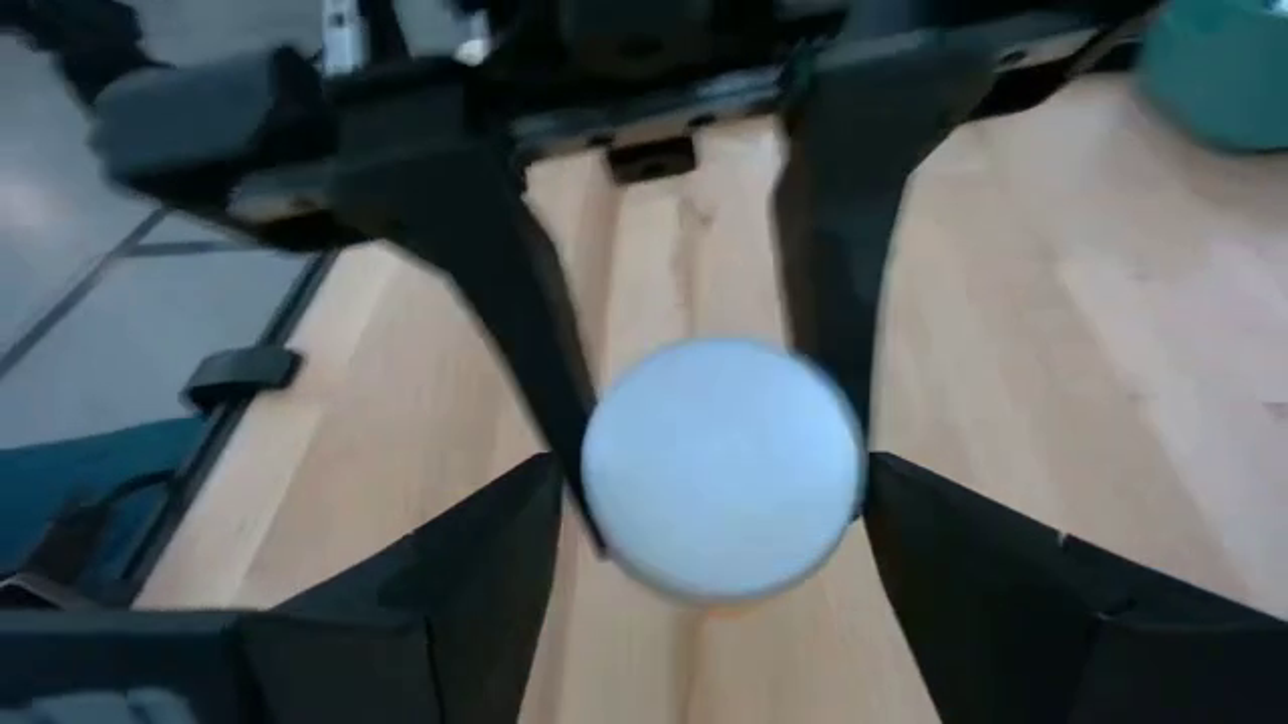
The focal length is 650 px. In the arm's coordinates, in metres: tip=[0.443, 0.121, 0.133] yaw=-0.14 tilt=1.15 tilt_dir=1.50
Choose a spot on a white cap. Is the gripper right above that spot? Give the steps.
White cap: pixel (721, 451)
Where the gripper would land: (709, 477)
Error right in the picture: about 0.003 m
Error up in the picture: about 0.000 m
Picture right, in the arm's axes = (cos(yaw), sin(yaw)) = (cos(-0.14), sin(-0.14)) = (0.990, -0.140)
Picture up, in the arm's axes = (-sin(yaw), cos(yaw)) = (0.140, 0.990)
Move = error right * picture right + error up * picture up = 0.003 * (0.990, -0.140) + 0.000 * (0.140, 0.990) = (0.003, 0.000) m
New position = tip + move = (0.443, 0.121) + (0.003, 0.000) = (0.446, 0.121) m
Length of the move = sqrt(0.003^2 + 0.000^2) = 0.003 m
Lined up (within 0.02 m)? 0.003 < 0.02, so yes
